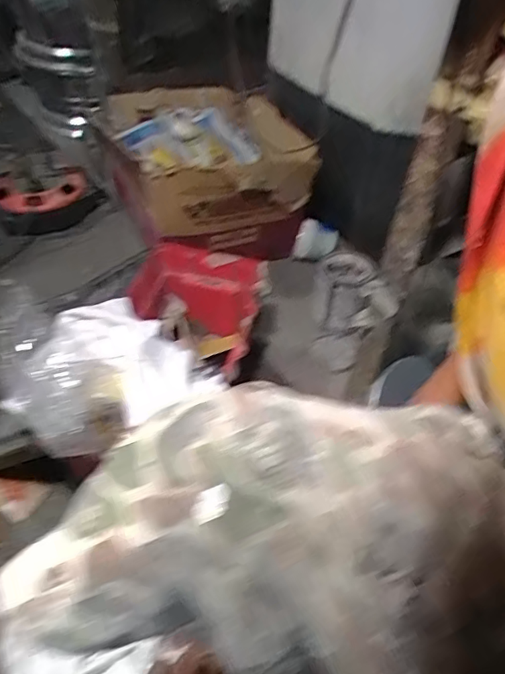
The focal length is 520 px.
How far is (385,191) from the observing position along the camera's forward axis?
97.6 centimetres

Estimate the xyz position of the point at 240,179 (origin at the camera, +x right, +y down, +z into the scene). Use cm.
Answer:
(-2.1, -28.8, 95.2)

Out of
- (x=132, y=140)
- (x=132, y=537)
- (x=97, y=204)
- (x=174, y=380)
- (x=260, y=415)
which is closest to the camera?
(x=132, y=537)

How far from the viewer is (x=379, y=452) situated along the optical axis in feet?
0.885

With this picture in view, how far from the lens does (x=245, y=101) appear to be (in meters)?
1.285

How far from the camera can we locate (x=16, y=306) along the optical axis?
101.1 cm

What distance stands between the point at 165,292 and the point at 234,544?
743 mm

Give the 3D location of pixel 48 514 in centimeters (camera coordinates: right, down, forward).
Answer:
(-28.5, 24.7, 72.5)

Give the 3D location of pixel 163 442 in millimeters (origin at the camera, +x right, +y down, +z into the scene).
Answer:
(-40, 48, 235)

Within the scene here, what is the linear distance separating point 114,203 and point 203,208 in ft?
1.048

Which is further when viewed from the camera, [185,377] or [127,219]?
[127,219]

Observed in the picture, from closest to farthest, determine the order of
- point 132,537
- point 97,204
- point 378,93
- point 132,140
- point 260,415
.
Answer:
point 132,537
point 260,415
point 378,93
point 132,140
point 97,204

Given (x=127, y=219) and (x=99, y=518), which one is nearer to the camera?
(x=99, y=518)

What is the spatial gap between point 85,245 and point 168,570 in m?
1.166

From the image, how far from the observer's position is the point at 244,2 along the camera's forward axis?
180.1 cm

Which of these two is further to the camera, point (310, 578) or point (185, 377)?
point (185, 377)

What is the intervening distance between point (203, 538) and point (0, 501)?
2.138ft

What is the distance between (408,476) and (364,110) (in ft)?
2.539

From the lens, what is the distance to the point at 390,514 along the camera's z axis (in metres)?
0.257

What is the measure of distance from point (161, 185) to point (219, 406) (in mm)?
763

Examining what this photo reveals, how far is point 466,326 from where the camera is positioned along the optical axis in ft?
1.173

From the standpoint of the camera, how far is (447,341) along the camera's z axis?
885 millimetres

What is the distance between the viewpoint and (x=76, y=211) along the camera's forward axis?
3.908ft
